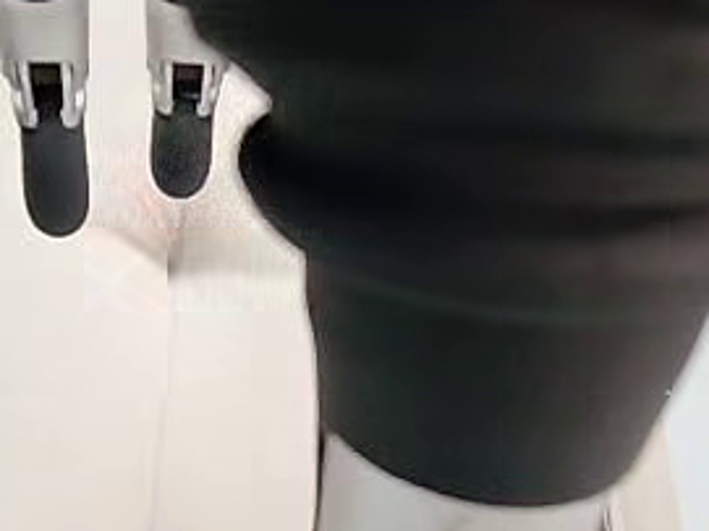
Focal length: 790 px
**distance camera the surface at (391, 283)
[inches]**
Estimated at 2.3 inches.

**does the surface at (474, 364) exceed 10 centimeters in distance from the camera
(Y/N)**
N

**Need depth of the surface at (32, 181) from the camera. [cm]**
That's 17.5 centimeters.

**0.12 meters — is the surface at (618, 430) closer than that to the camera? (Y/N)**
Y

